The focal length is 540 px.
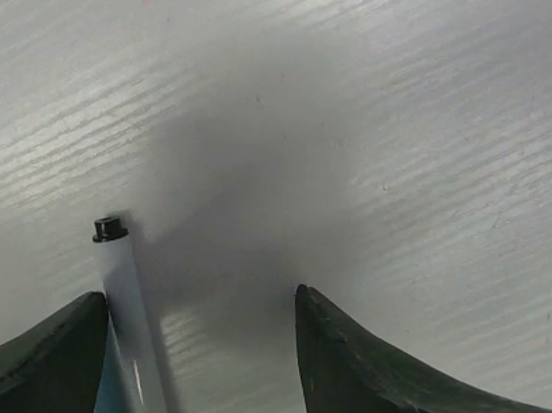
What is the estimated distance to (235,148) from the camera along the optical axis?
140 millimetres

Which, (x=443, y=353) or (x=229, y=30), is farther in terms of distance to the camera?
(x=443, y=353)

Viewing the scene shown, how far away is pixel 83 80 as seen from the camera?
134 mm

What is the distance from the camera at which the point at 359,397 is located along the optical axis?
82mm

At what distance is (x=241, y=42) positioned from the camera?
0.13m

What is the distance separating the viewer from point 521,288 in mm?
151

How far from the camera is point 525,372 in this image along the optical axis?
0.16 metres

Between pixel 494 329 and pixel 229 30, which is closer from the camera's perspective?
pixel 229 30

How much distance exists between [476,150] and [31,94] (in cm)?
11.4

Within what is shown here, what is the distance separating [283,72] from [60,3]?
5.8 cm

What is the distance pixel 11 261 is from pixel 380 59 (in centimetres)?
11.3

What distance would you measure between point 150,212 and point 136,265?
1.6 centimetres

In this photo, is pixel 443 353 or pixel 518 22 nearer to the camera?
pixel 518 22

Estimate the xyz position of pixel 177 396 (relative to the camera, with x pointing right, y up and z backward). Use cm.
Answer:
(-3.0, -5.7, -15.7)

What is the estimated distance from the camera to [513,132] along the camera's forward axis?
0.14m

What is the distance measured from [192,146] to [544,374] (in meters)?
0.12

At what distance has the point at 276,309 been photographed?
15.1 centimetres

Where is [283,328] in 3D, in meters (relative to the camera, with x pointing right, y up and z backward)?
(0.002, -0.035, -0.153)

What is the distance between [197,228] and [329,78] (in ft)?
0.17

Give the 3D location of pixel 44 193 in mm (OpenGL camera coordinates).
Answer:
(-63, 4, -141)

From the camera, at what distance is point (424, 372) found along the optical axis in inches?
3.50
